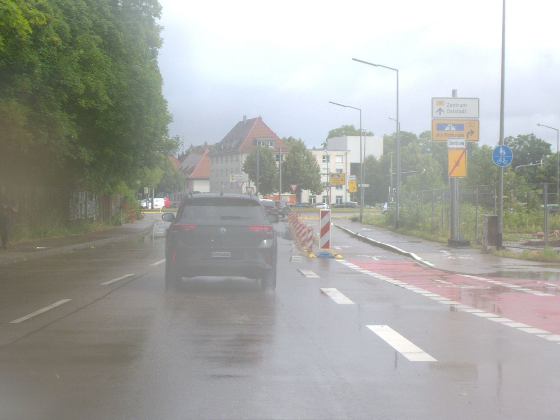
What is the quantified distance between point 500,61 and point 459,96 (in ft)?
5.80

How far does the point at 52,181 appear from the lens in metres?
53.8

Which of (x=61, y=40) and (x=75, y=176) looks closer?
(x=61, y=40)

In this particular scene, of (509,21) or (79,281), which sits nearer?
(79,281)

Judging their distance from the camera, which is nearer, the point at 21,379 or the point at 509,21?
the point at 21,379

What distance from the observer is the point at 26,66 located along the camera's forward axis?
28.3m

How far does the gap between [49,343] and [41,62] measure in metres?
17.6

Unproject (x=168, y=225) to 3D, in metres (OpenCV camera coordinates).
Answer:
(-1.69, 0.23, 18.11)

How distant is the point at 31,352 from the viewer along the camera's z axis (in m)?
11.5

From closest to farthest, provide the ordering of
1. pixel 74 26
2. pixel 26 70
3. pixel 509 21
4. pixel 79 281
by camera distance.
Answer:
pixel 79 281 → pixel 26 70 → pixel 74 26 → pixel 509 21

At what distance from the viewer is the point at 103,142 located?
47405mm

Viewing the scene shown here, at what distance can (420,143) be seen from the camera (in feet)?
132

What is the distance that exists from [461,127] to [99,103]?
12.5 m

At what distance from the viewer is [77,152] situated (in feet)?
138

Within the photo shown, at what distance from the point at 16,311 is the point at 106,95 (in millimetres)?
27658

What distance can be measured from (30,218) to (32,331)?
29.9 meters

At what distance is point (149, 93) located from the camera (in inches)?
1935

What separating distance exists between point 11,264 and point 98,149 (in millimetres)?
19789

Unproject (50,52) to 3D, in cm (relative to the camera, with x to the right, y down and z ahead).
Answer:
(-633, -432, 3302)

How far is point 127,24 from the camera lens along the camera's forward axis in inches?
1886

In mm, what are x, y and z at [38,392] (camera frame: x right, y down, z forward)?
(-1817, 1368, 9027)

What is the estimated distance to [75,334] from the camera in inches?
506

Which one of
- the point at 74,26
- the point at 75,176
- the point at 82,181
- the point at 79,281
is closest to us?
the point at 79,281
